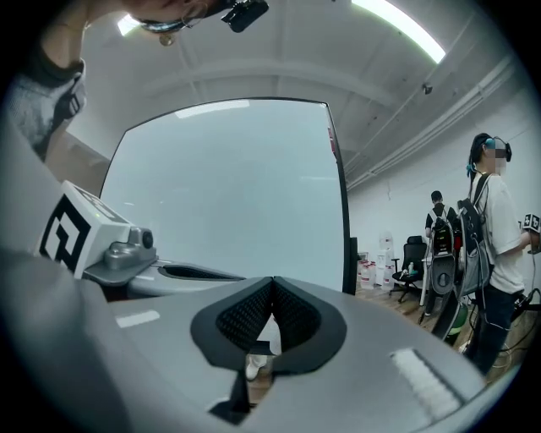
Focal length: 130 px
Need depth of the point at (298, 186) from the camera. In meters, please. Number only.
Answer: 0.43
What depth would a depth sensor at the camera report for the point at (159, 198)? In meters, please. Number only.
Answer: 0.43
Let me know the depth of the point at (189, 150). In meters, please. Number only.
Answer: 0.46
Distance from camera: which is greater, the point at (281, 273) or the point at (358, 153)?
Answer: point at (358, 153)
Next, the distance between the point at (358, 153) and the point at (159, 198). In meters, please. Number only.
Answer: 4.63
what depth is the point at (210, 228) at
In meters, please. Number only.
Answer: 0.41
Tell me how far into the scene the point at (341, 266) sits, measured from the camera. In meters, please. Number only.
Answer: 0.37
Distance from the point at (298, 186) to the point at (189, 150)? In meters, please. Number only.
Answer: 0.48
